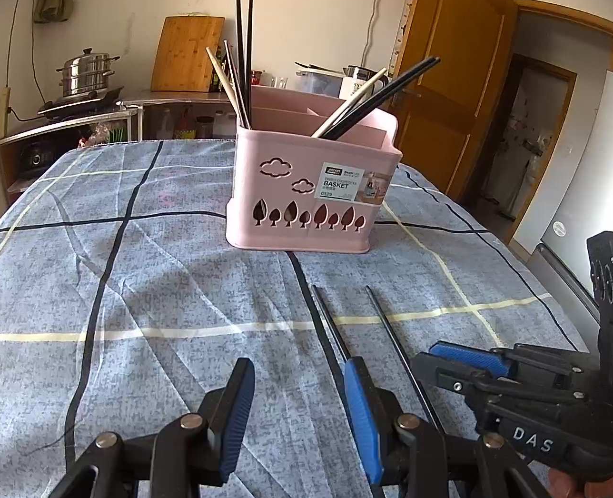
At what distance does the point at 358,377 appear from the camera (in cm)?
9.9

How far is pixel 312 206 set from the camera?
0.264m

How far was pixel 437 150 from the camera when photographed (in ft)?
5.190

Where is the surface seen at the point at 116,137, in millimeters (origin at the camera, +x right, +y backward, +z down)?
(-780, -979, -498)

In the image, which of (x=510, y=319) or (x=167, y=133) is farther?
(x=167, y=133)

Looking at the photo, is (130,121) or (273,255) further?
(130,121)

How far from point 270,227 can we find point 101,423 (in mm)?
209

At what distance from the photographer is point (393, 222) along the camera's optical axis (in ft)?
1.239

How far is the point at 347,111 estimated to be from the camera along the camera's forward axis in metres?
0.210

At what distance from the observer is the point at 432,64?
0.170 m

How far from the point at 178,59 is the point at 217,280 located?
147.8 centimetres

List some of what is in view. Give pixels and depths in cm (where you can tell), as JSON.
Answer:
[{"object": "steamer pot", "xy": [86, 74]}, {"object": "wooden door", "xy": [450, 104], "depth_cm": 140.4}, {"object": "blue checked tablecloth", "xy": [111, 295], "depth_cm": 18.1}, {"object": "pink utensil basket", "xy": [312, 200], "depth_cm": 25.9}]

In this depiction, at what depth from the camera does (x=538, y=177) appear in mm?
2105

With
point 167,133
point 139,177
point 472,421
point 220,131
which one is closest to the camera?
point 472,421

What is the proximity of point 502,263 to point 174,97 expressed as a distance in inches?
47.58

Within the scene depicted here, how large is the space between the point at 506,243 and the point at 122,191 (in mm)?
3182

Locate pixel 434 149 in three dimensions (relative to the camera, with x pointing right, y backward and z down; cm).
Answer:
(76.1, -157.3, -61.5)

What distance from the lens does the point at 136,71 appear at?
1.137 meters
